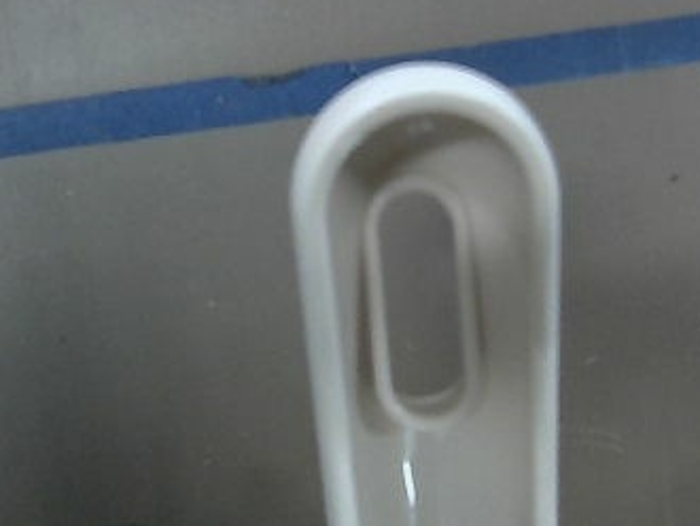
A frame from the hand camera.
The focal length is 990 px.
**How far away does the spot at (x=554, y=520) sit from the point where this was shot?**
I'd say 215 mm.

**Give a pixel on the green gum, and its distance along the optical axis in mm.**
I can't find the green gum in this picture.

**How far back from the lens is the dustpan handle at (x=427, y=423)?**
I'd say 213 mm.

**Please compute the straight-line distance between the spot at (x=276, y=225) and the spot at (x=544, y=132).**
It comes to 60 mm.

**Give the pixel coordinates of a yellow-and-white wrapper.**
I don't see the yellow-and-white wrapper anywhere in the frame.

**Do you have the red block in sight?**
No

